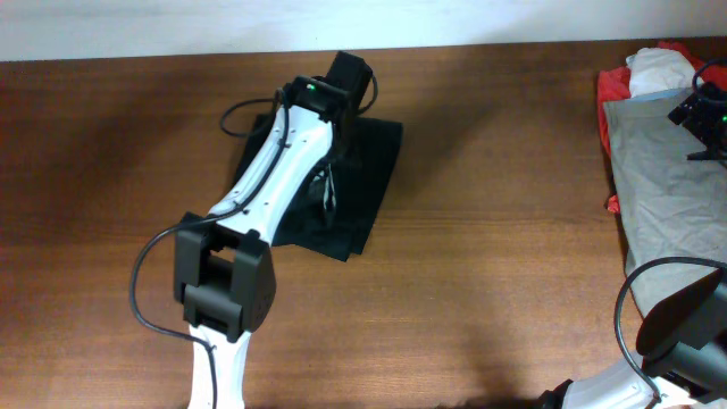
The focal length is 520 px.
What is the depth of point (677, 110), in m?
0.738
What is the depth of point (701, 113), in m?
0.712
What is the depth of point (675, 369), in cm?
49.1
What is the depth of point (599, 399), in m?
0.609
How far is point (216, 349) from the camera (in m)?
0.570
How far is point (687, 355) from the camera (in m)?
0.476
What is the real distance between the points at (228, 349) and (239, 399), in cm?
14.6
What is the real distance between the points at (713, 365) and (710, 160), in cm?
36.0
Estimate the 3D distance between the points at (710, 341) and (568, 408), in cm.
24.0
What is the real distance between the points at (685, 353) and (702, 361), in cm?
1.5
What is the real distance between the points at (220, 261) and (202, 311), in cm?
5.5
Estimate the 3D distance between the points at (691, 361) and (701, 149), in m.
0.368
